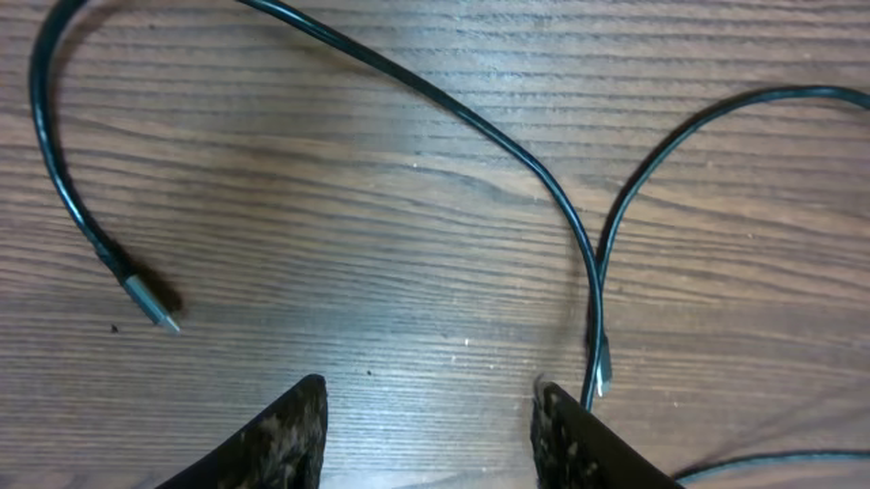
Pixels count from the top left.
How far forward, along the gripper's axis, is the silver-tipped plug at (152, 306) from the tips of the jaws?
Options: 76 mm | 18 mm | 37 mm
76 mm
Camera view: the silver-tipped plug at (152, 306) left or right of the gripper?
Options: left | right
left
